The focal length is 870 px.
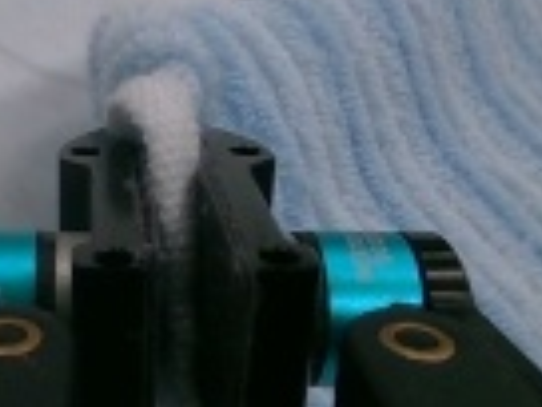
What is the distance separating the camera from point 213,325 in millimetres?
88

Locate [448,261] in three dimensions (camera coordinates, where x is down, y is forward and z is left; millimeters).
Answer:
(6, 91, -17)

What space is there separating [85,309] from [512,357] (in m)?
0.04

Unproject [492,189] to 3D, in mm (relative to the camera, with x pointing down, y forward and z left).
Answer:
(-3, 167, -38)

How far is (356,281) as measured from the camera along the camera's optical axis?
0.09 meters

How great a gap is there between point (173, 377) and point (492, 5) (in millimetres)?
123

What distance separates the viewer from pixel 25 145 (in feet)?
0.42

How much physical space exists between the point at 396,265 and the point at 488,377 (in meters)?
0.02

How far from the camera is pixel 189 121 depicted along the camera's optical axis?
0.10 meters

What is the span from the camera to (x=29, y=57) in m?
0.14

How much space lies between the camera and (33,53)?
139 millimetres

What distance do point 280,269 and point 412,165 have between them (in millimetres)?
85

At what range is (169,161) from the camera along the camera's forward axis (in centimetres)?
9.7

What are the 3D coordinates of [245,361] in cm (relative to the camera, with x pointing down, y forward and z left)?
(1.4, 8.2, 0.3)

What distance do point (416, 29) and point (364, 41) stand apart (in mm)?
16

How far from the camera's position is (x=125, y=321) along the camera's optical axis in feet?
0.26

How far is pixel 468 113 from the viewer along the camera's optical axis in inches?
6.96
